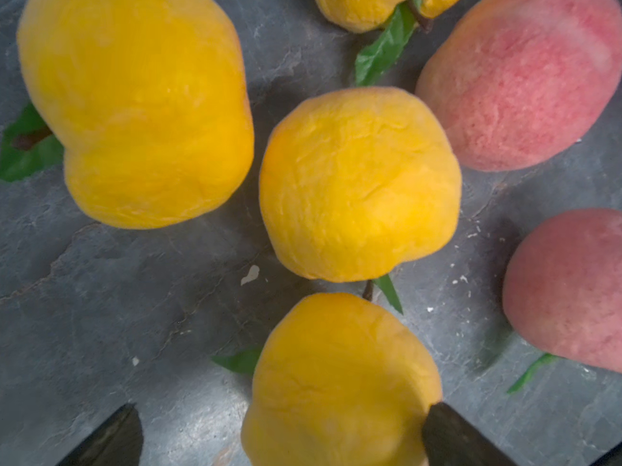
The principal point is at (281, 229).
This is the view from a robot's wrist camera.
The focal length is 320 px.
Report x, y, z in cm for the green leaf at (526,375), relative to the camera, with axes x right, y down, z forward.
(14.5, 7.7, 18.8)
Could you work out the 3D offset from the gripper's fingertips to the pink-red round toy peach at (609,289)? Three numbers please, in cm, along the camera axes: x right, y down, z forward.
(14.1, -2.9, 4.2)
